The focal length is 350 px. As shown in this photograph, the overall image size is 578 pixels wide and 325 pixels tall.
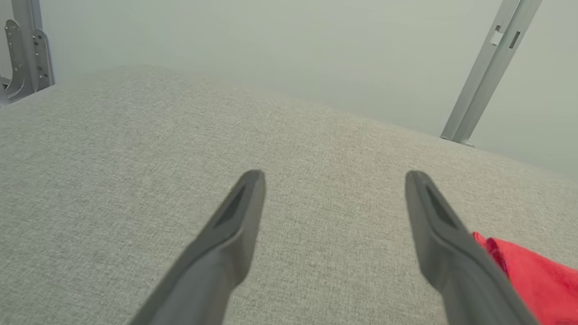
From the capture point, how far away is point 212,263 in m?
0.080

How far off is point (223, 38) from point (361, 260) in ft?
1.945

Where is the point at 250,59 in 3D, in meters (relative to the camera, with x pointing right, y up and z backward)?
(-0.077, 0.211, -0.724)

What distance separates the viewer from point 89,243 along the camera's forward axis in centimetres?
22.1

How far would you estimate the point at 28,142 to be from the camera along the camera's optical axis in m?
0.289

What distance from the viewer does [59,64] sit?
2.689 feet

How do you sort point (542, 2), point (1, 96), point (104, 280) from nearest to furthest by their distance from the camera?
point (104, 280) < point (542, 2) < point (1, 96)

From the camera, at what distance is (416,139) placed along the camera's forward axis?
0.418 metres

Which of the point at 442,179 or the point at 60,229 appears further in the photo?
the point at 442,179

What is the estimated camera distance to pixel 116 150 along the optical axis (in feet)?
0.978

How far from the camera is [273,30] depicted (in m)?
0.681

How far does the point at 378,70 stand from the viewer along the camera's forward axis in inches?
26.69

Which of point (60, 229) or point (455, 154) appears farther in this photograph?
point (455, 154)

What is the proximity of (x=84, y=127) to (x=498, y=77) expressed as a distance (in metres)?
0.668

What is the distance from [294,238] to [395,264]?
74 millimetres

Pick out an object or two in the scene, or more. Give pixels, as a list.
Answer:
- garment [554, 303]

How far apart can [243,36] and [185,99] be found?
0.356 meters

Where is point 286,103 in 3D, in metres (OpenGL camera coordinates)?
(-0.002, 0.073, -0.436)
